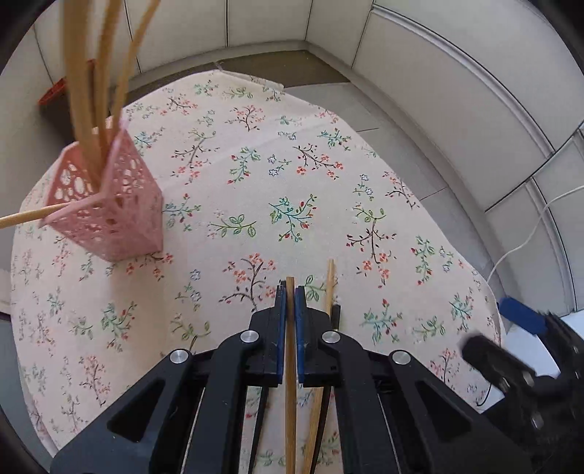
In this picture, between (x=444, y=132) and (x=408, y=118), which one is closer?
(x=444, y=132)

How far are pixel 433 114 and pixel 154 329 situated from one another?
814mm

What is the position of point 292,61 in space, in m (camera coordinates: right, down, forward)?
(0.004, -0.844, 0.829)

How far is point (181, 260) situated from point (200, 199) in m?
0.064

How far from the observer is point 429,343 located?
176 mm

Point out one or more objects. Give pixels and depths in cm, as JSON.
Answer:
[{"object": "wooden chopstick", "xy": [291, 386], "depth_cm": 11.4}, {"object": "pink perforated holder", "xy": [109, 208], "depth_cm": 10.4}, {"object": "floral tablecloth", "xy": [255, 182], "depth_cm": 22.2}]

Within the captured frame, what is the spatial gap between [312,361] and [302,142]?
241mm

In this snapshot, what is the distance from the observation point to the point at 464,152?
1.584 feet

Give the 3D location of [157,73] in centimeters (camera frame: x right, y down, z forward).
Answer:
(-59.9, -73.8, 66.4)

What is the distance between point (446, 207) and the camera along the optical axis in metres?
0.588

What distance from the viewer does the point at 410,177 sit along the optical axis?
1.999 feet

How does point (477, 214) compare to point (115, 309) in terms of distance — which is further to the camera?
point (477, 214)

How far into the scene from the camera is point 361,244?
208mm

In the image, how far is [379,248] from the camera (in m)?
0.209

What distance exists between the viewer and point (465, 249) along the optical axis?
0.539 m

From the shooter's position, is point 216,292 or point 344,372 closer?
point 344,372

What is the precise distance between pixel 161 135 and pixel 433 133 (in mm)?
731

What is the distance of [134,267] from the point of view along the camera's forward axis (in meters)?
0.174
